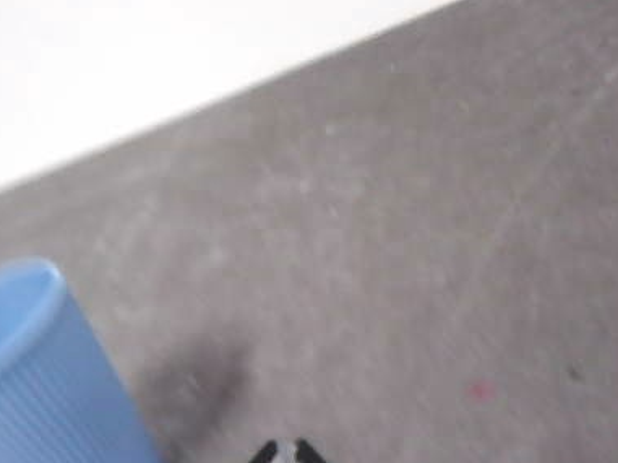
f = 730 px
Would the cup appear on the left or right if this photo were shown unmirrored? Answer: Left
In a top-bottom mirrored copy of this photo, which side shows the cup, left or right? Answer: Left
